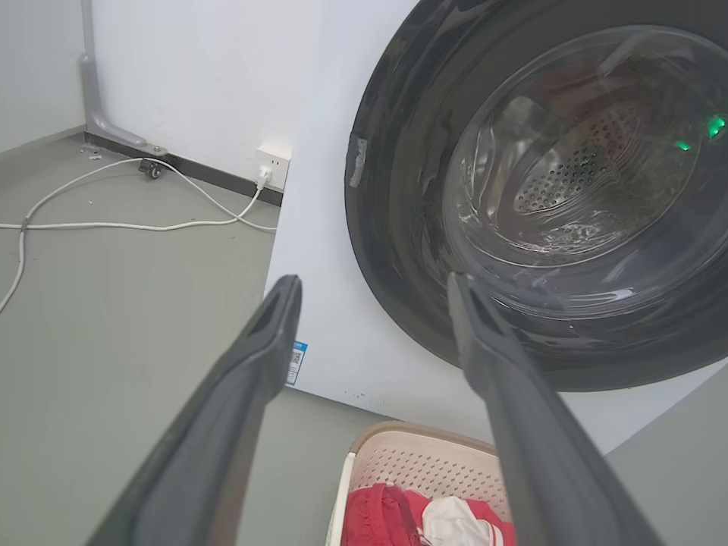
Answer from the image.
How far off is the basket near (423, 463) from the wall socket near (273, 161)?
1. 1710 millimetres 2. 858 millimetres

2. 858 millimetres

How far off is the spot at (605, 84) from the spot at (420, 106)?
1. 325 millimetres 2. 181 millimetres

2. 181 millimetres

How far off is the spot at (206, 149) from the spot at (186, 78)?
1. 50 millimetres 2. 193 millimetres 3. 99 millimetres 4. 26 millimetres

2. 193 millimetres

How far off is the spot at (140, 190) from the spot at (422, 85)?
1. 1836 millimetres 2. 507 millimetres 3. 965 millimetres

3. 965 millimetres

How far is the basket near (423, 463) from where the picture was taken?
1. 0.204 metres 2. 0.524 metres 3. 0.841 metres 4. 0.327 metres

2. 0.524 metres

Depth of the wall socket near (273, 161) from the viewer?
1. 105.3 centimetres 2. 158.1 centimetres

1. 105.3 centimetres

